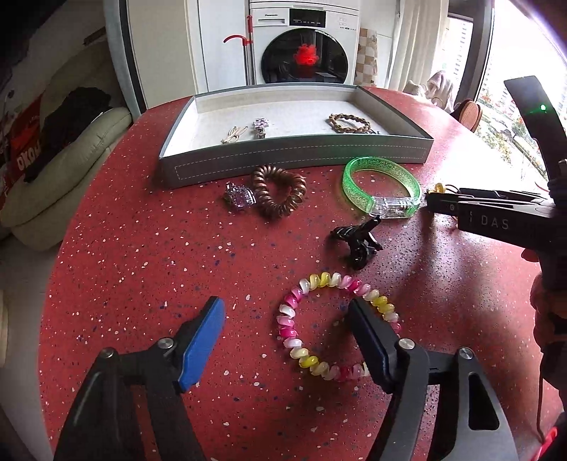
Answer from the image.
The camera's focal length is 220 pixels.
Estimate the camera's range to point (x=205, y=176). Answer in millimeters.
184 millimeters

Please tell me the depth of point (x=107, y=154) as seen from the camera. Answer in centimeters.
58.9 centimeters

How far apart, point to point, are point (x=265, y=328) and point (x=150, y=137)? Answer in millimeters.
338 millimeters

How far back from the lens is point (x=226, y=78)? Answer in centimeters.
94.4 centimeters

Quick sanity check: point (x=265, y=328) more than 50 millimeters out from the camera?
yes

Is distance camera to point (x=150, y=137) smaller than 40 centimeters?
yes

